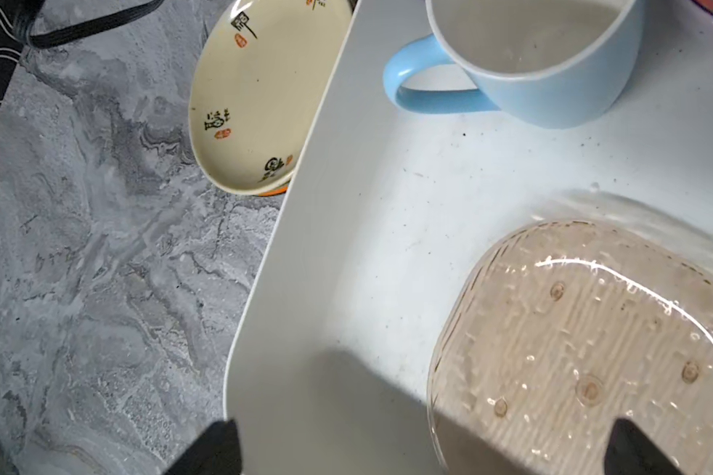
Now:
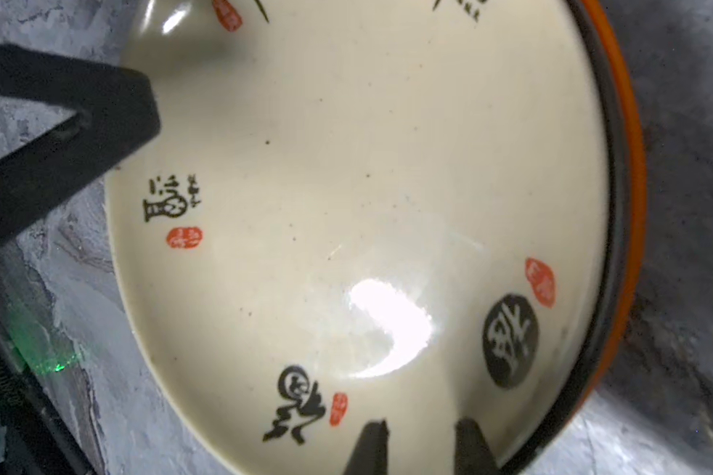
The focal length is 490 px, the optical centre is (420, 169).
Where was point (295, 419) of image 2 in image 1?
out of view
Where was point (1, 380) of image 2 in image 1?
out of view
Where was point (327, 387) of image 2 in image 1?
out of view
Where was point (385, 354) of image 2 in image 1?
hidden
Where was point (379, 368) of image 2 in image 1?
hidden
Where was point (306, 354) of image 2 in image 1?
hidden
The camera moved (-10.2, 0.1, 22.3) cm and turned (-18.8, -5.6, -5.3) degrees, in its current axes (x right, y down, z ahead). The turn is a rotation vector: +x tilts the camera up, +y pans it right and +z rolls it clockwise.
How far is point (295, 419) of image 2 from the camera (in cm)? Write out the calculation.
Match in image 1: out of view, so can't triangulate
Estimated depth ≈ 13.2 cm
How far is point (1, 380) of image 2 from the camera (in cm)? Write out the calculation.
Match in image 1: out of view, so can't triangulate
Estimated depth ≈ 27.5 cm
